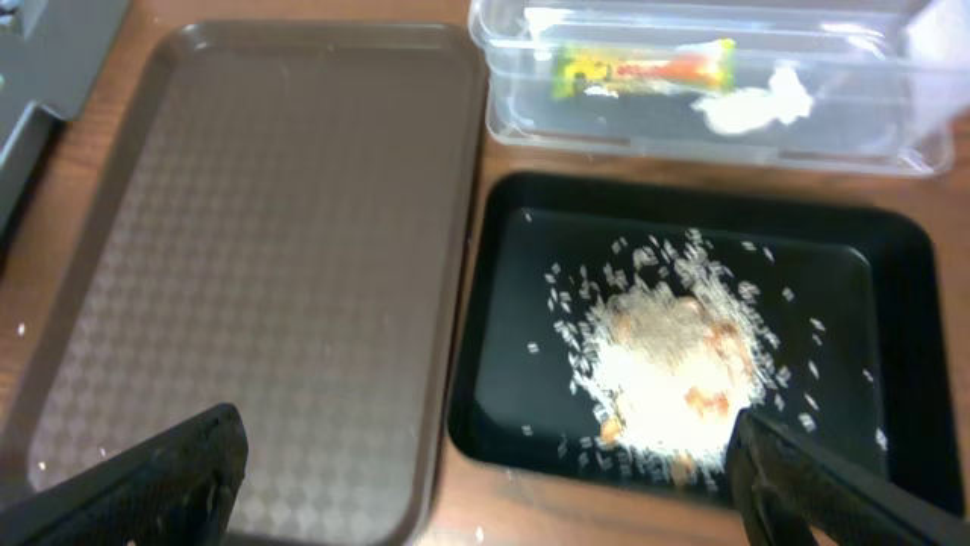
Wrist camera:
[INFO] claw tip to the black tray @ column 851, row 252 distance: 34.5 centimeters
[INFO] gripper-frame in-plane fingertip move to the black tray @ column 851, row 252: 24.8 centimeters to the right, 5.4 centimeters down
